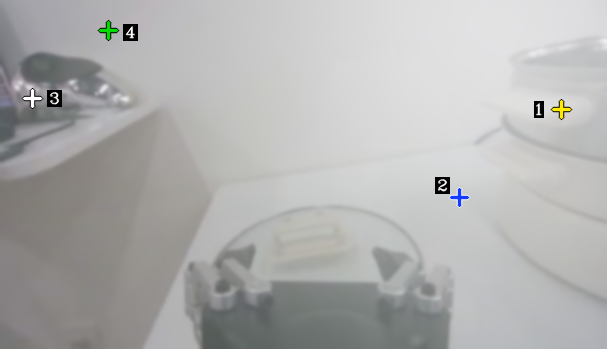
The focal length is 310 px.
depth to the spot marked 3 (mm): 545
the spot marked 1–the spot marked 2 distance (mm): 266
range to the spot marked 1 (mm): 257
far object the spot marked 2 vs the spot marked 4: spot marked 4
